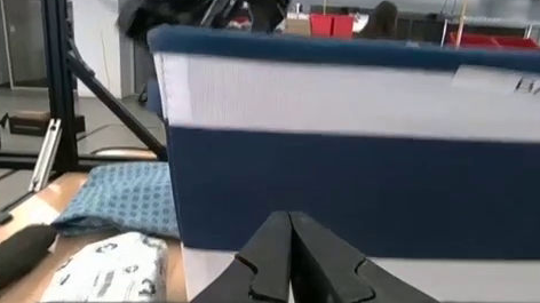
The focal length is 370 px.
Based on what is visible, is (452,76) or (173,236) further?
(173,236)

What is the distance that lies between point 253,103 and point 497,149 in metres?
0.109

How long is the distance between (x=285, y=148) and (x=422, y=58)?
6.4 cm

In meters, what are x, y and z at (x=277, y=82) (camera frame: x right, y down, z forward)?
(0.003, -0.027, 0.149)

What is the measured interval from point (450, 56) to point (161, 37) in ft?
0.375

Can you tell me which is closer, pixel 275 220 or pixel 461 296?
pixel 275 220

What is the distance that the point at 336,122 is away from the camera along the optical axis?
0.512ft

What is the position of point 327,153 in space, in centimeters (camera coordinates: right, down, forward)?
(2.5, 0.1, 16.1)

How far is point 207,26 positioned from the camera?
0.435 m

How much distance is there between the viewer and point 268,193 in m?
0.165

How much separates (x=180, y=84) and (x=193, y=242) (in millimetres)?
74

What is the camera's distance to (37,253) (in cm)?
40.5

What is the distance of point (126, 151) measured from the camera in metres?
0.823

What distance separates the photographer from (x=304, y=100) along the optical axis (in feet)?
0.498

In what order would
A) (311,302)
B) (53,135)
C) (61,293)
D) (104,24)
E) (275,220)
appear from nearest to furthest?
(311,302)
(275,220)
(61,293)
(53,135)
(104,24)

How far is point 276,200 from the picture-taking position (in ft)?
0.547

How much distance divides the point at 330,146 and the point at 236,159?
40 mm

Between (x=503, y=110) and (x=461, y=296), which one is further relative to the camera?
(x=461, y=296)

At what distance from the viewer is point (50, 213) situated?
0.539m

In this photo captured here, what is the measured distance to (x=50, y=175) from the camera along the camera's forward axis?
0.680m

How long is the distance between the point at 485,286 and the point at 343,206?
0.091 m

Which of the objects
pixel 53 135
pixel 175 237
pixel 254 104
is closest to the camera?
pixel 254 104

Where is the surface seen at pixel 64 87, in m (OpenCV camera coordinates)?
(-0.388, -0.121, 0.680)
